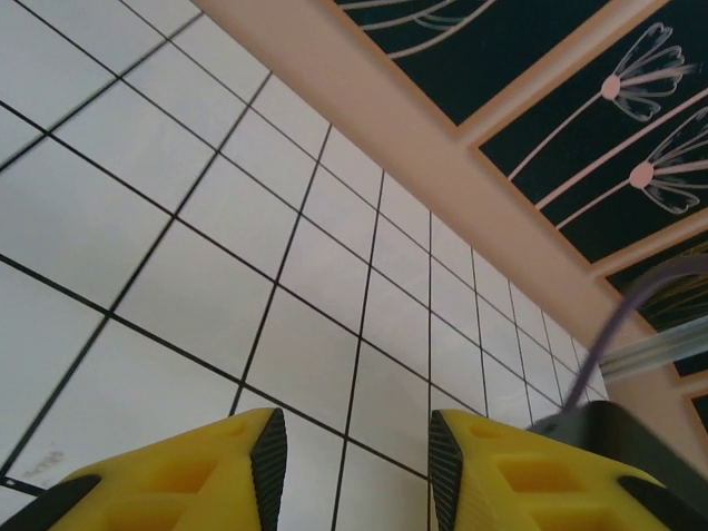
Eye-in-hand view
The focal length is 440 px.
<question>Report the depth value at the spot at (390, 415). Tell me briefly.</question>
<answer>Estimated at 39.9 cm.</answer>
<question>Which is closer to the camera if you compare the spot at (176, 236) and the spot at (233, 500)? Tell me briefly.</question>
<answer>The spot at (233, 500) is in front.</answer>
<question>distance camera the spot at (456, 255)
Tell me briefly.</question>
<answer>66.4 cm from the camera.</answer>
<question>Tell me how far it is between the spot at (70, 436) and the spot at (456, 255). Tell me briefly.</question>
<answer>Approximately 54.1 cm.</answer>
